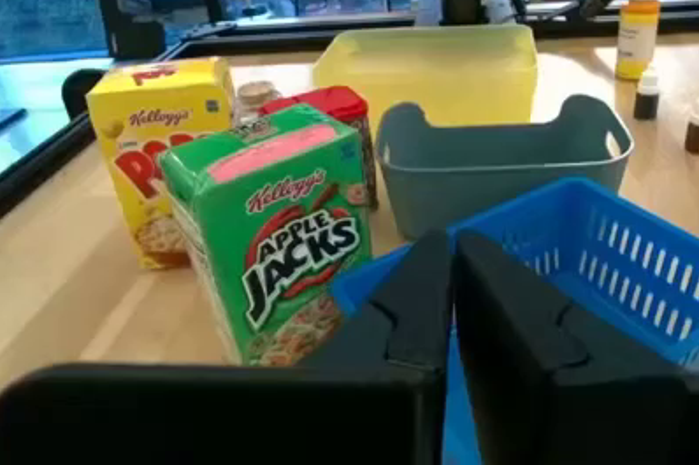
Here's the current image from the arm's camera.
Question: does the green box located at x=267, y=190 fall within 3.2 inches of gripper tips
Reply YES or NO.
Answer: NO

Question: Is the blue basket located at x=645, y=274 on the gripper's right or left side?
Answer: Right

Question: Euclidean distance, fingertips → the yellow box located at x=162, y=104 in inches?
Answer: Approx. 9.8 inches

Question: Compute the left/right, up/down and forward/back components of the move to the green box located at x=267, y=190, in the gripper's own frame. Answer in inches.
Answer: 2.4 inches left, then 1.3 inches down, then 4.3 inches forward

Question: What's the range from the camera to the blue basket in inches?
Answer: Approx. 11.0 inches

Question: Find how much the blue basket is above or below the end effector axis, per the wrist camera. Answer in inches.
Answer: 3.7 inches down

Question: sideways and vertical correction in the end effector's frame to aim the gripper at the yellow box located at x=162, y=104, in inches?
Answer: 5.5 inches left, then 1.0 inches down

